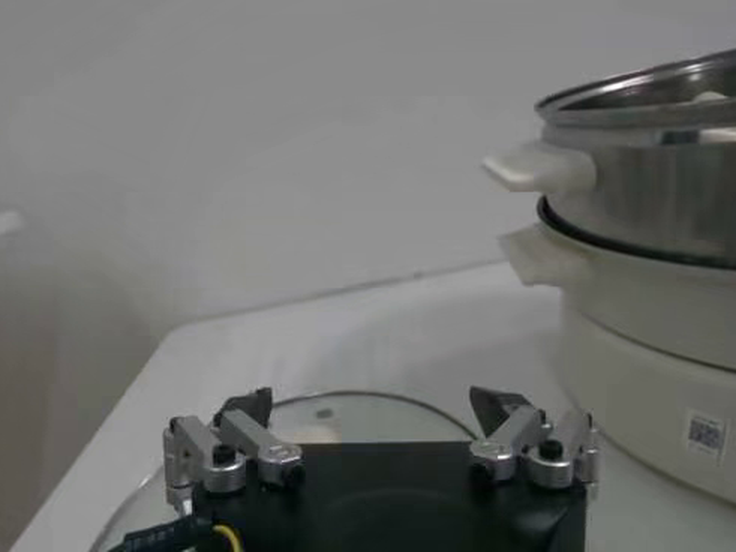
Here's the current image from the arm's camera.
1. Estimate the distance between the camera and the spot at pixel (x=523, y=26). Measure in mm. Number only.
580
2. Between the spot at pixel (x=149, y=33) and the spot at pixel (x=317, y=179), what's the distance in mm? Number only.
257
3. What's the depth to the spot at pixel (x=403, y=383) in mm? Number only.
453
4. Which is nearer to the camera, would you say: the spot at pixel (x=317, y=179) or the spot at pixel (x=511, y=237)?
spot at pixel (x=511, y=237)
5. In terms of distance from the camera, does the spot at pixel (x=149, y=33) exceed the spot at pixel (x=17, y=312)? Return a boolean.
false
6. What is the depth value of the spot at pixel (x=727, y=449) in mm? Number only.
254
